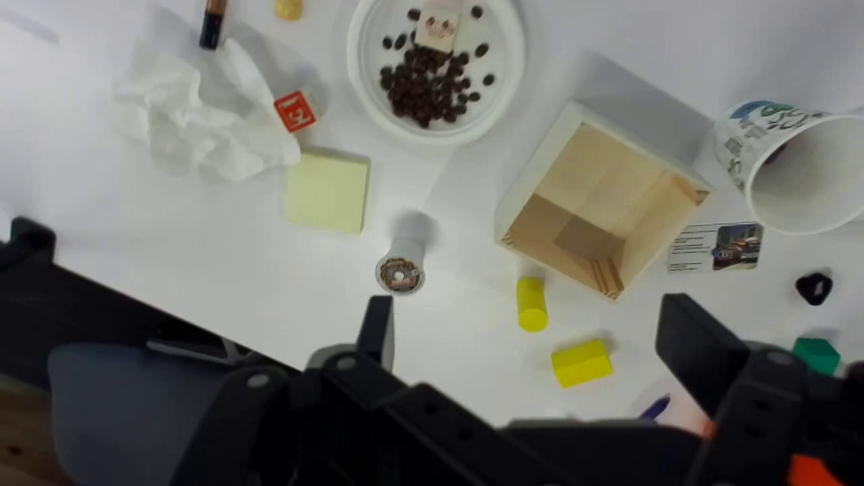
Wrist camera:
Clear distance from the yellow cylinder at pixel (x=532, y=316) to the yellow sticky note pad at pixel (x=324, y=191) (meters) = 0.17
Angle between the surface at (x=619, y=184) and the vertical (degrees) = 88
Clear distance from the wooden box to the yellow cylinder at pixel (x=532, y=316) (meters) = 0.04
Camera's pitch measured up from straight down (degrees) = 29
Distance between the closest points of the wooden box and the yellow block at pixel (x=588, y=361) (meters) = 0.10
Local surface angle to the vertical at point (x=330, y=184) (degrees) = 89
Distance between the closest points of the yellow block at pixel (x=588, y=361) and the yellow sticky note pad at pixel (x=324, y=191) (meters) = 0.26
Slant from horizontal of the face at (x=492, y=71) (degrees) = 1
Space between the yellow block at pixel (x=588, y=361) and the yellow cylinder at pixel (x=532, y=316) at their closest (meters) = 0.08
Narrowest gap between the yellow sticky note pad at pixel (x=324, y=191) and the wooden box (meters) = 0.13
